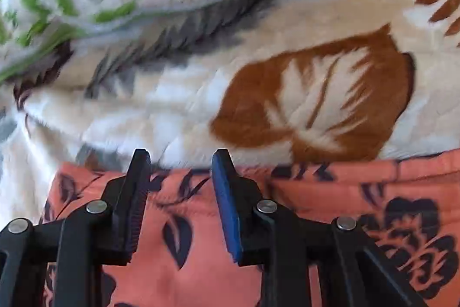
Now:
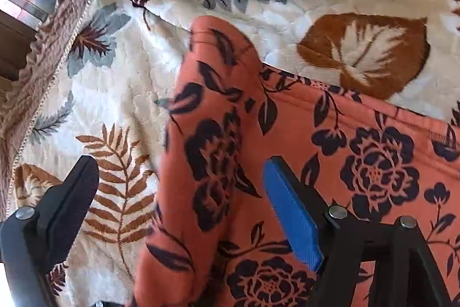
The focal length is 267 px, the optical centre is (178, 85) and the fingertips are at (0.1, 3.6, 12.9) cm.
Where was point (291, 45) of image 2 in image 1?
[200, 126]
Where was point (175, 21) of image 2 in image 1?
[51, 123]
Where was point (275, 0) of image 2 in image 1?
[171, 66]
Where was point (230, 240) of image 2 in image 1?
out of view
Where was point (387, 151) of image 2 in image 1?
[399, 238]
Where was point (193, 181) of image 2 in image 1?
out of view
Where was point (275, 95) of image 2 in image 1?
[181, 207]
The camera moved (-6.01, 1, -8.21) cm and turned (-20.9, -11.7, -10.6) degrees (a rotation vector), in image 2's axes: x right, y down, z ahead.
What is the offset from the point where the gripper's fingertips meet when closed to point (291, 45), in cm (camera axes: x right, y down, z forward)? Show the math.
Match in image 1: (200, 126)
Lens distortion: too large to triangulate
Depth ≈ 22.9 cm
Right of the camera ≈ 10.4 cm
Down from the camera ≈ -3.7 cm
Offset = (right, down, depth) − fingertips = (10.4, -3.7, 22.9) − (0.1, 3.6, 12.9) = (10.3, -7.3, 10.0) cm
Between the fingers? no
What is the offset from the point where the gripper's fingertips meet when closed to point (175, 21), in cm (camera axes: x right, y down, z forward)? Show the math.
Match in image 1: (51, 123)
Lens distortion: too large to triangulate
Depth ≈ 31.4 cm
Right of the camera ≈ -0.3 cm
Down from the camera ≈ -7.7 cm
Offset = (right, down, depth) − fingertips = (-0.3, -7.7, 31.4) − (0.1, 3.6, 12.9) = (-0.4, -11.3, 18.5) cm
Between the fingers? no
